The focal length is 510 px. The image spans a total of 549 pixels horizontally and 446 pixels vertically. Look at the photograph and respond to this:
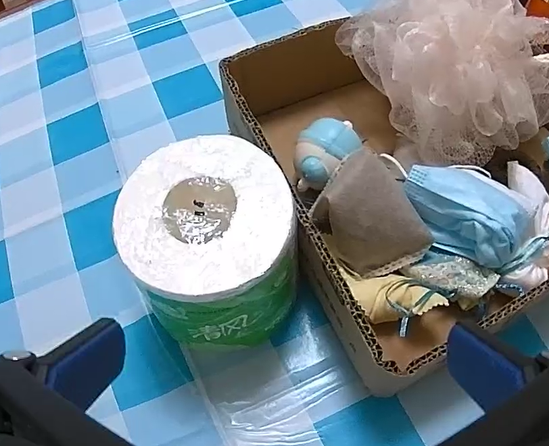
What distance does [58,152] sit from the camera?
16.32 inches

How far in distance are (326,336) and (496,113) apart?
18.8 centimetres

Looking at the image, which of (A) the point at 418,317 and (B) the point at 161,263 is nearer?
(B) the point at 161,263

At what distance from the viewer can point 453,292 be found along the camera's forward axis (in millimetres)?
296

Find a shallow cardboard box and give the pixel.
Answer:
(252,89)

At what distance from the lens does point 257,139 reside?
12.32 inches

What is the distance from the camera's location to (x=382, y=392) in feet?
0.928

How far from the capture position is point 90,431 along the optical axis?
0.228ft

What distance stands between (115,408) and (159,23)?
15.33 inches

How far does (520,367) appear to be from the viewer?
93 millimetres

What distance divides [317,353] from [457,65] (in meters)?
0.206

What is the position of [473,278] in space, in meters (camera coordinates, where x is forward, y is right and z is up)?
(0.290, 0.121, -0.034)

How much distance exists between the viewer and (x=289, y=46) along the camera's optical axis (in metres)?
0.361

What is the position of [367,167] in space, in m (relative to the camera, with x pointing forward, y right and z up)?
(0.305, 0.057, 0.034)

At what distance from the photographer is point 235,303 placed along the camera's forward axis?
25.0 centimetres

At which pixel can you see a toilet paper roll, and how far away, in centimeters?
(205, 231), 25.1 centimeters

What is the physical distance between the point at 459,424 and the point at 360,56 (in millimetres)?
259

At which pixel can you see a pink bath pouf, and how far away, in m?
(462,69), 0.299 m

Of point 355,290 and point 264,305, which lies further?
point 355,290

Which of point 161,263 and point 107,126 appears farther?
point 107,126
